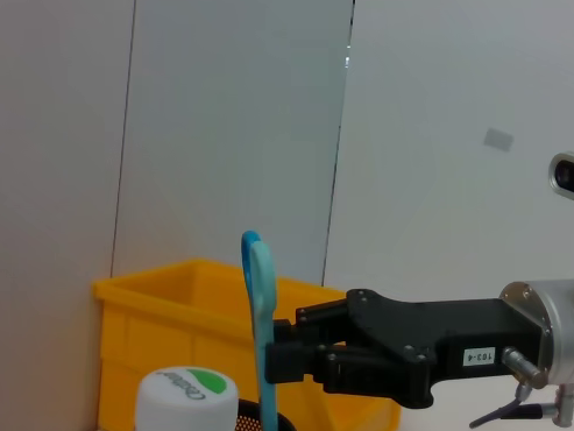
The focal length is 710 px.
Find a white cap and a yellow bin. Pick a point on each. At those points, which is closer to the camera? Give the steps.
White cap: pixel (186, 403), depth ≈ 21.0 cm
Yellow bin: pixel (181, 313), depth ≈ 50.9 cm
Compare the depths: 21.0 < 50.9
Answer: white cap
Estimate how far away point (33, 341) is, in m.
0.50
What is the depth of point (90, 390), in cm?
55.8
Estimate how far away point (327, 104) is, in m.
0.87
